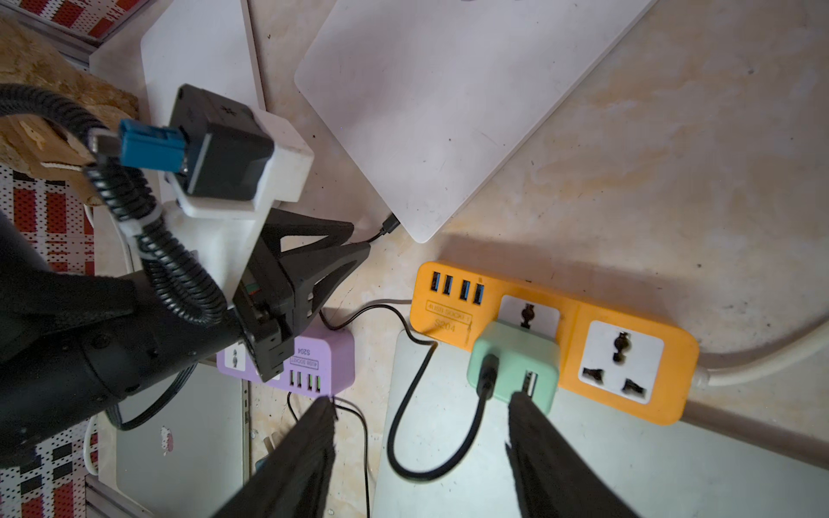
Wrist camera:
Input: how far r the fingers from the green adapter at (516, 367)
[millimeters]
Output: 63
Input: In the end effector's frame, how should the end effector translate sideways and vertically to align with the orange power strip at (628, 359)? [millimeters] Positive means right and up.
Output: (+113, -29)
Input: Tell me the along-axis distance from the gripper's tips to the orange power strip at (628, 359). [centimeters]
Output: 5.5
